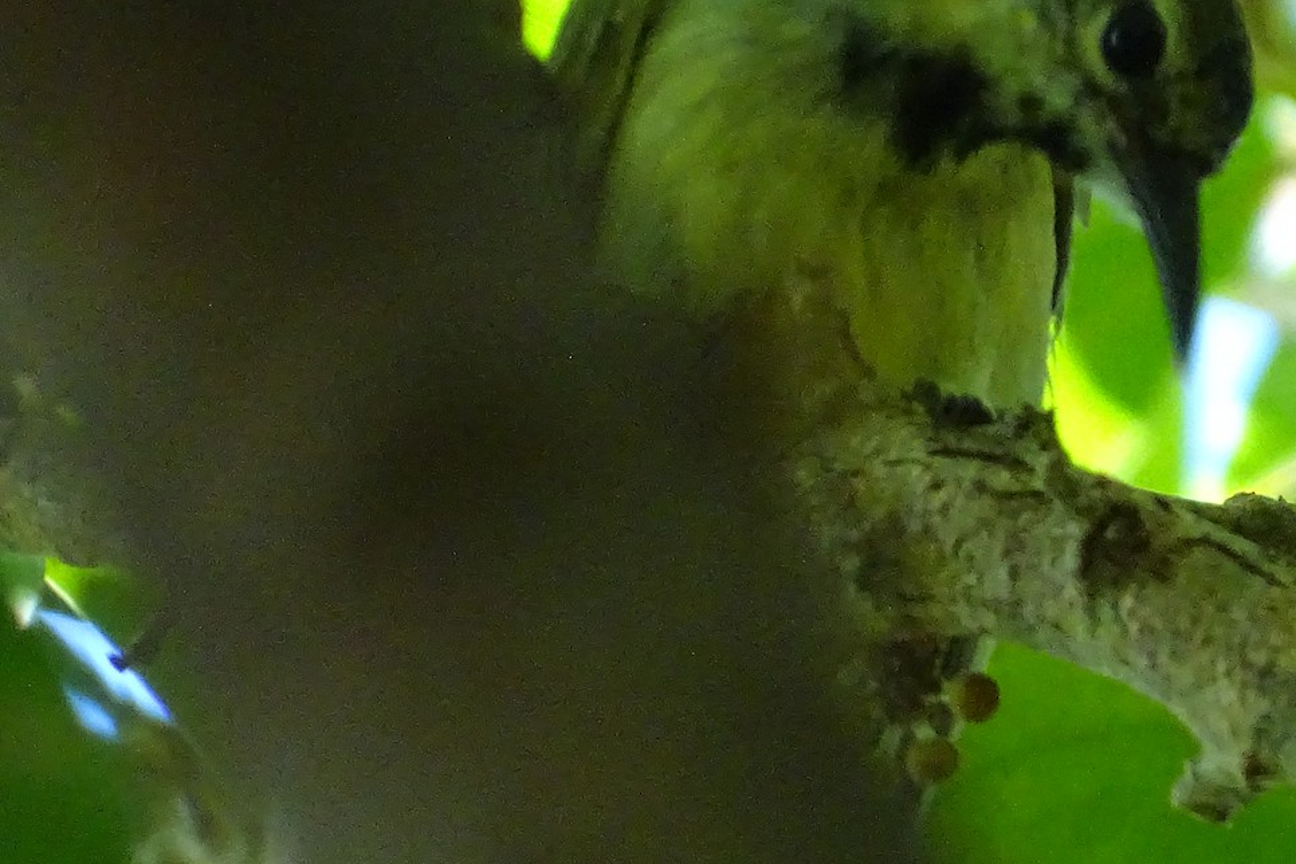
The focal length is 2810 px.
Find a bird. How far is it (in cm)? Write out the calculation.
Position in the image: (903, 109)
Opposite edges: (581, 141), (1251, 77)
Size in pixels = √((1251 − 581)² + (141 − 77)²) = 673 px
Real size ≈ 5.4 cm
Distance from the camera = focal length × real size / size in pixels = 2810 × 5.4 / 673 = 22.5 cm
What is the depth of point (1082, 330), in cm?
26.6
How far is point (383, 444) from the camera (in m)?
0.118
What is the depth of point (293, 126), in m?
0.118
